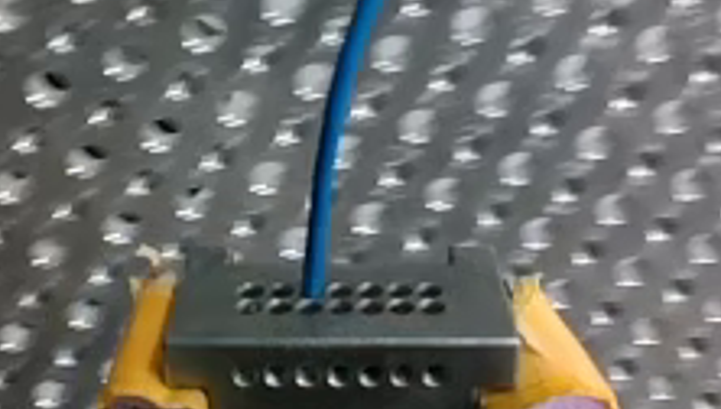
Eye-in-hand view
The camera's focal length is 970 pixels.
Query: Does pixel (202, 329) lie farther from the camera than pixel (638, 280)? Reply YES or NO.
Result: NO
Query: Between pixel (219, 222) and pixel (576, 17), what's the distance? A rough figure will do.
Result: 4in
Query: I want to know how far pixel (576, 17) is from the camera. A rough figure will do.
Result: 9in
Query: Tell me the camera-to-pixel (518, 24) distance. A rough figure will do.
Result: 9in
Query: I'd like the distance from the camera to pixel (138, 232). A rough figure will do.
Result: 10in
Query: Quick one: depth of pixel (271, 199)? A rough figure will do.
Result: 10in
